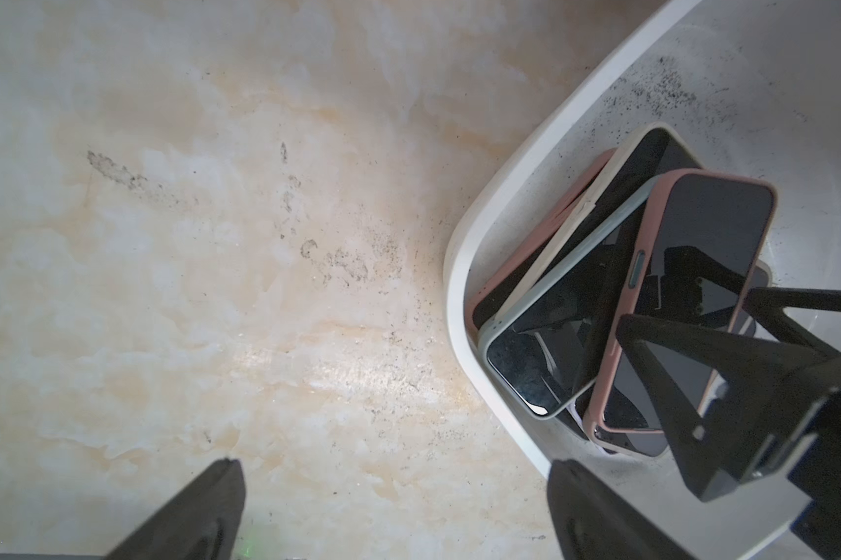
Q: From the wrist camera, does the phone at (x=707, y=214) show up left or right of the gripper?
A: right
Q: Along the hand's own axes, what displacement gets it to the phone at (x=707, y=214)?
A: 18.1 cm to the right / 3.5 cm up / 11.8 cm forward
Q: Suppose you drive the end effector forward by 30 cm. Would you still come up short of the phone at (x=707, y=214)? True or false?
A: false
